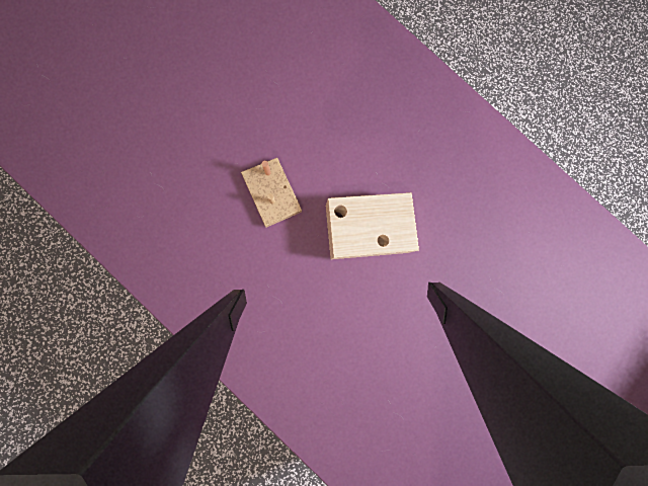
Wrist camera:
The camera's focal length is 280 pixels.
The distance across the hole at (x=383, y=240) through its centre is 1.6 centimeters.
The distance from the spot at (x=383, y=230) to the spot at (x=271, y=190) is 15.6 centimeters.
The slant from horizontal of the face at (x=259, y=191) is 0 degrees.
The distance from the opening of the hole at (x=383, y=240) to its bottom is 2.1 centimeters.
